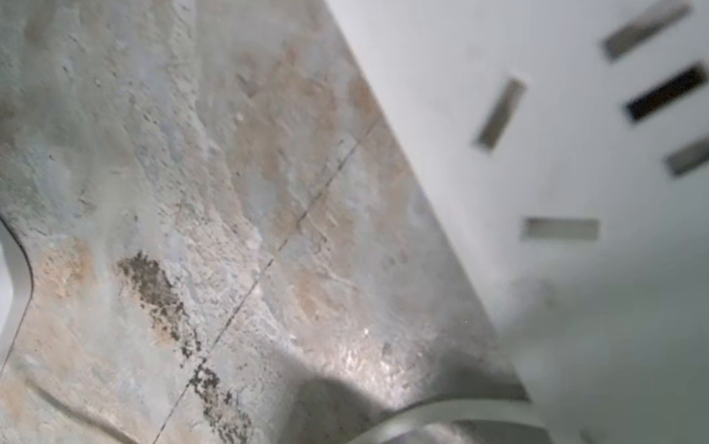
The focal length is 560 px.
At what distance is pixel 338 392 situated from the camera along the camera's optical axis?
4.56 inches

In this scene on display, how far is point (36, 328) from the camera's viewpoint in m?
0.163

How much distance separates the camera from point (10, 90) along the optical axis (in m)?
0.143

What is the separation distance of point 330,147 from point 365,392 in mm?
47

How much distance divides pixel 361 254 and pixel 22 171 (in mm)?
104

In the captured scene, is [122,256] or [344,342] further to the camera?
[122,256]

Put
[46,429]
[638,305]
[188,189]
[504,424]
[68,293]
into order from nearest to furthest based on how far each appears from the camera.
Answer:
[638,305], [504,424], [188,189], [68,293], [46,429]

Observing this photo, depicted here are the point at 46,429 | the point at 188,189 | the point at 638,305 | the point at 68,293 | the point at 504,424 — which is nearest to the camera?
the point at 638,305

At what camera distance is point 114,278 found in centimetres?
14.0

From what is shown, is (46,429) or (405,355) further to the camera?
(46,429)

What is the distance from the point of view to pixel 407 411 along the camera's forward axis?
110mm

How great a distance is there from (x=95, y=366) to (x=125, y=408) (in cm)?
1.5

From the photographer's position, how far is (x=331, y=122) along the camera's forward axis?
10.3 centimetres

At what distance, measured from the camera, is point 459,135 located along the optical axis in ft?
0.217

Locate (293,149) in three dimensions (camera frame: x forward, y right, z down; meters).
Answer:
(0.108, -0.012, -0.013)

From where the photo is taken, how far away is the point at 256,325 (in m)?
0.122

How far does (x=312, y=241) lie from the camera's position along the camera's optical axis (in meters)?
0.111

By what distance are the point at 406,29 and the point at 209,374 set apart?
0.095 metres

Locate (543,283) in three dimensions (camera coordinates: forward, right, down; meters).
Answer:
(0.066, 0.021, 0.007)

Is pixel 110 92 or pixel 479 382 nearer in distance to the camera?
pixel 479 382

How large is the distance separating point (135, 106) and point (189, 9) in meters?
0.025

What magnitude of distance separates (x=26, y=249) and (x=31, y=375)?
0.043 meters

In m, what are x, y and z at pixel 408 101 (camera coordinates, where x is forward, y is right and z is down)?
(0.068, 0.006, -0.013)
